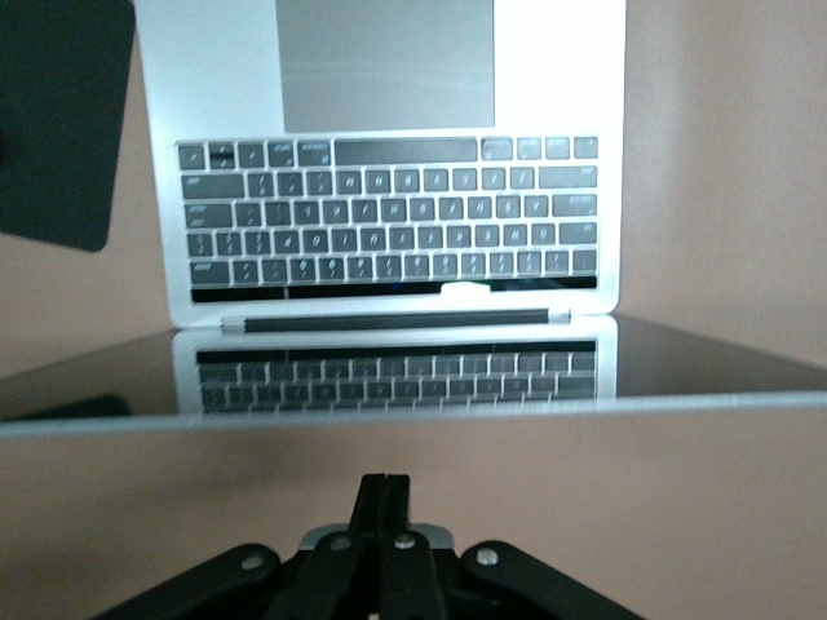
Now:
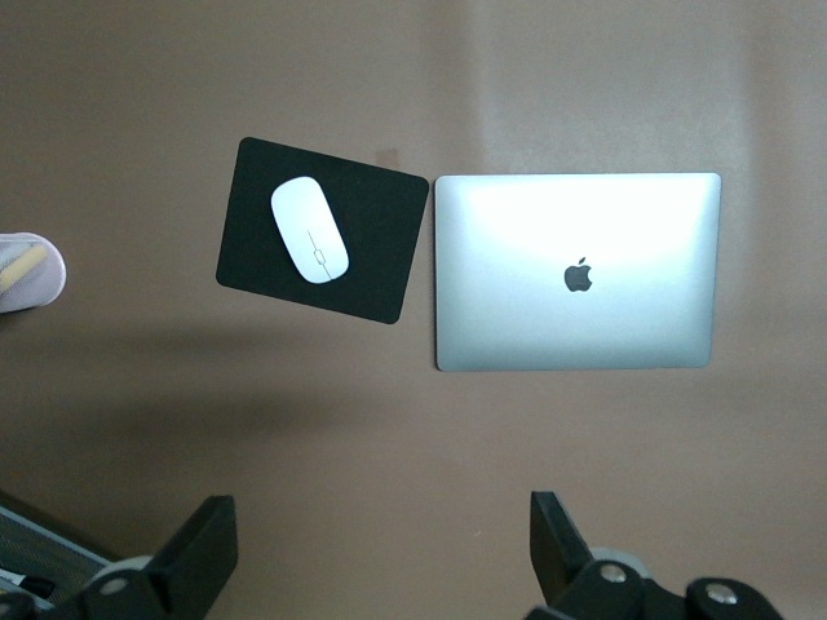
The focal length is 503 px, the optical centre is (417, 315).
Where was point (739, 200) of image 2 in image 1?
[659, 34]
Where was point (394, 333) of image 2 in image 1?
[100, 268]
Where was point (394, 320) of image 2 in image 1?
[101, 246]
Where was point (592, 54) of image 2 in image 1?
out of view
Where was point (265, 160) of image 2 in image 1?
out of view
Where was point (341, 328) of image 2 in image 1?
[9, 261]
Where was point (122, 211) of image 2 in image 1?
out of view
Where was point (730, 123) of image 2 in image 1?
out of view
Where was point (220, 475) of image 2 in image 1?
out of view
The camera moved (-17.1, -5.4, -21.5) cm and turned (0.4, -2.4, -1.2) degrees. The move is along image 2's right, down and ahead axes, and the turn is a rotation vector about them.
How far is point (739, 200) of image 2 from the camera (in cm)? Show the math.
Same point in image 1: (659, 34)
Lens distortion: small
Without the rotation = (659, 34) rotated by (-0.4, 2.4, 1.2) degrees = (690, 38)
Disparity in y = 38 - 200 = -162 px
Pixels from centre = 38 - 315 = -277 px
Depth = (focal length * move down - pixels from centre * move ahead) / disparity = (503 * (-5.4) - (-277) * (-21.5)) / (-162) = (-2716.2 - 5955.5) / (-162) = -8671.7 / (-162) = 53.5 cm
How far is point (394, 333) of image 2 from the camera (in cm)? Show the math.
Same point in image 1: (100, 268)
Lens distortion: small
Without the rotation = (100, 268) rotated by (-0.4, 2.4, 1.2) degrees = (130, 266)
Disparity in x = 130 - 394 = -264 px
Pixels from centre = 130 - 417 = -287 px
Depth = (focal length * move right - pixels from centre * move ahead) / disparity = (503 * (-17.1) - (-287) * (-21.5)) / (-264) = (-8601.3 - 6170.5) / (-264) = -14771.8 / (-264) = 56.0 cm
